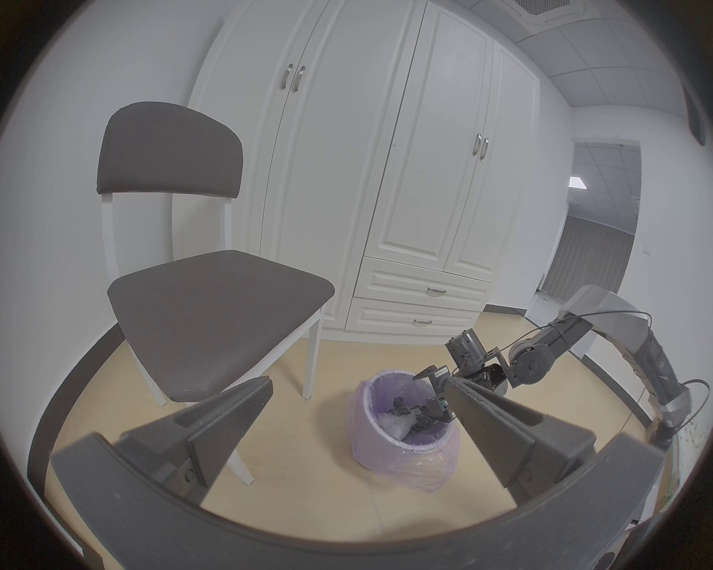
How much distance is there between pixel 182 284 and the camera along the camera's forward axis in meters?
0.275

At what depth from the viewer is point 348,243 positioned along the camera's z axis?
28.95 inches

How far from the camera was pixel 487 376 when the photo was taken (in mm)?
273

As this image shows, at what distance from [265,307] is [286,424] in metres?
0.441

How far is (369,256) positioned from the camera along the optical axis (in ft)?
2.530

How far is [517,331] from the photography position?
5.040ft

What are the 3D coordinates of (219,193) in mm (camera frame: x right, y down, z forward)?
(-372, -255, 424)

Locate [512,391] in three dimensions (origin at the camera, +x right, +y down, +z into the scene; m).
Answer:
(0.850, 0.573, 0.785)

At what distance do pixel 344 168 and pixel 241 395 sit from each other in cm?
71.7

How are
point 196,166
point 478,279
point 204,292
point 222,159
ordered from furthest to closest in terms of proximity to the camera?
point 478,279, point 222,159, point 196,166, point 204,292

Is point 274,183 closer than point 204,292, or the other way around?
point 204,292

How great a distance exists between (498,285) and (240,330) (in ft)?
7.353

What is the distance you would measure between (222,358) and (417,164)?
0.815m

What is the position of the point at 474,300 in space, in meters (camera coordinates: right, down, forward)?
(0.664, 0.077, 0.980)

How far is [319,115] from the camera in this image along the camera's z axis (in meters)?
0.519

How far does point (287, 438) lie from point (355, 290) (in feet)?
1.965

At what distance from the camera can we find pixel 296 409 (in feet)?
1.795

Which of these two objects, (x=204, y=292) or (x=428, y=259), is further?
(x=428, y=259)

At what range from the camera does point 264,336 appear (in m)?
0.235

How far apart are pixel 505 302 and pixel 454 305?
150.7 cm

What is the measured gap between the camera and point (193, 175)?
0.328m

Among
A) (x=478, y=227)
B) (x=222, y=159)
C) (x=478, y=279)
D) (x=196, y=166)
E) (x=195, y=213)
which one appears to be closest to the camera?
(x=196, y=166)

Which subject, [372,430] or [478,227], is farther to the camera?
[478,227]
